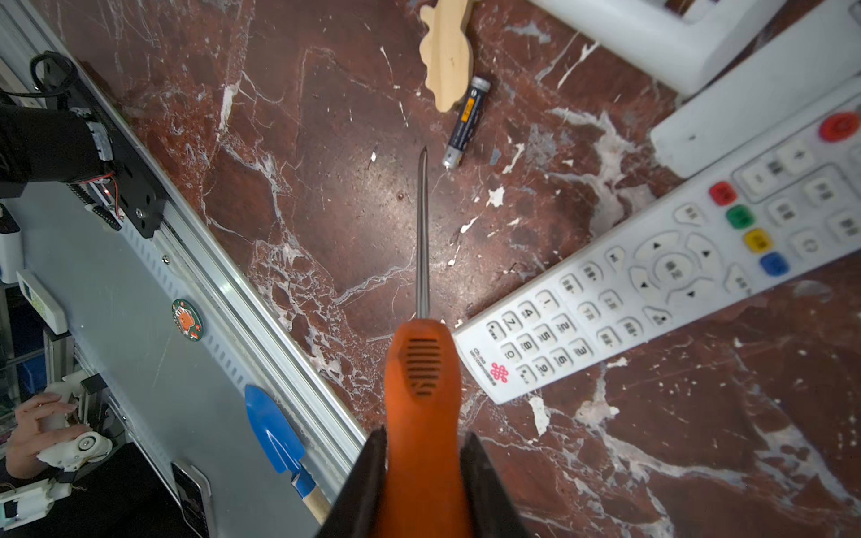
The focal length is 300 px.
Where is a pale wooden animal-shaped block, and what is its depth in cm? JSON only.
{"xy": [444, 49], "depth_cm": 15.3}
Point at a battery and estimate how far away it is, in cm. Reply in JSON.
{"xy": [480, 86], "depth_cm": 15.0}
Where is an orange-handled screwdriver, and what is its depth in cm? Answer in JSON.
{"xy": [423, 505], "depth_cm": 6.9}
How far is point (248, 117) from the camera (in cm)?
23.4
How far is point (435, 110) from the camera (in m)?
0.171
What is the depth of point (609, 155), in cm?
14.3
